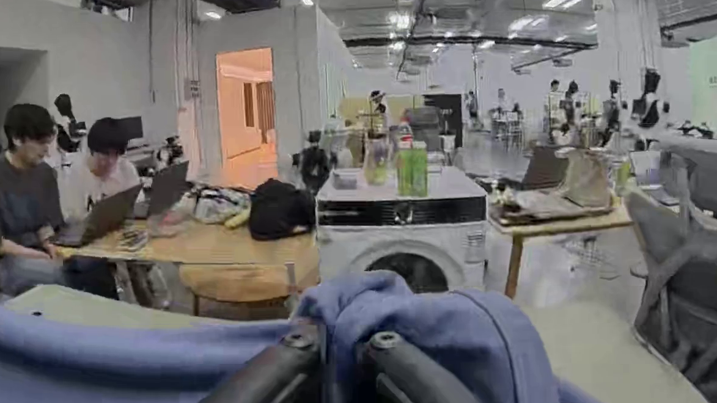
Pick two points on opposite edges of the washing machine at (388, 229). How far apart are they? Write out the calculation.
True size ≈ 57.4 cm
Opposite edges: (316, 229), (485, 229)
Apparent size = 485 - 316 = 169 px
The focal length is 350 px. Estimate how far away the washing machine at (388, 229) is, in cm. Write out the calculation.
Distance from the camera = focal length · true size / apparent size = 350 · 57.4 / 169 = 118.9 cm
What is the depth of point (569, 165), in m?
1.170
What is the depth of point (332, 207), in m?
1.160
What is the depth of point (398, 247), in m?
1.143
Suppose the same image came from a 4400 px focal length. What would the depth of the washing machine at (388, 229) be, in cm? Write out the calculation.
Distance from the camera = focal length · true size / apparent size = 4400 · 57.4 / 169 = 1494.4 cm
